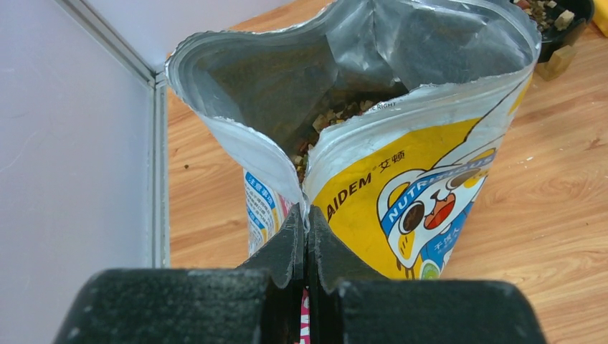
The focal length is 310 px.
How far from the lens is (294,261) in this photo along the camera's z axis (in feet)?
0.28

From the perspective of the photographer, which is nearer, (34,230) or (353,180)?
(353,180)

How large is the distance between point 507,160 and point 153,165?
594 mm

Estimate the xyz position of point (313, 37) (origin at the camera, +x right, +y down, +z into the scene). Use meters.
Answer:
(0.003, -0.095, 0.212)

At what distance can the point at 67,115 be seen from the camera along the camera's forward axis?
1.539 ft

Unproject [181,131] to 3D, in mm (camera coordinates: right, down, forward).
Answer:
(-240, -82, 576)

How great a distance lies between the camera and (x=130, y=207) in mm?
533

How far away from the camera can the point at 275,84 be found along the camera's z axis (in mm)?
221

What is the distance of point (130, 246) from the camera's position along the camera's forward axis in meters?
0.50

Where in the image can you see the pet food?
(326, 118)

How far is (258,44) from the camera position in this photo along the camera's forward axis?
0.621ft

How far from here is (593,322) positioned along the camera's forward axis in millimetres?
310

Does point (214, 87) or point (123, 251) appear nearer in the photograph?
point (214, 87)

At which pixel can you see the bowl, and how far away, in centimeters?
(566, 39), 39.7 centimeters

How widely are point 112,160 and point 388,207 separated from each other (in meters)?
0.52

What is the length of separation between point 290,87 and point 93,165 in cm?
41.9

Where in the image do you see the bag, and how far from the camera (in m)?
(401, 179), 0.186 m

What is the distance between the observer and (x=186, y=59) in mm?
166

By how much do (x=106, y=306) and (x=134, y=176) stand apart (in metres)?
0.62
